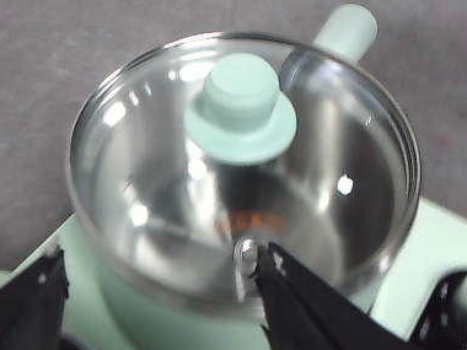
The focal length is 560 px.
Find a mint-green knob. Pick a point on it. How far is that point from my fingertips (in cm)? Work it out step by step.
Where the fingertips would meet: at (167, 263), depth ≈ 12.3 cm
Mint-green knob: at (240, 117), depth ≈ 22.7 cm
Ahead = object depth − fingertip depth = 22.7 − 12.3 = 10.4 cm
Right of the fingertips ≈ 3.1 cm
Down from the fingertips ≈ -3.5 cm
Distance = √(ahead² + right² + down²) = √(10.4² + 3.1² + (-3.5)²) = 11.4 cm
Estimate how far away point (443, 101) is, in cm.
46.2
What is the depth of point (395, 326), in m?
0.290
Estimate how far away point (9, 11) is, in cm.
58.8
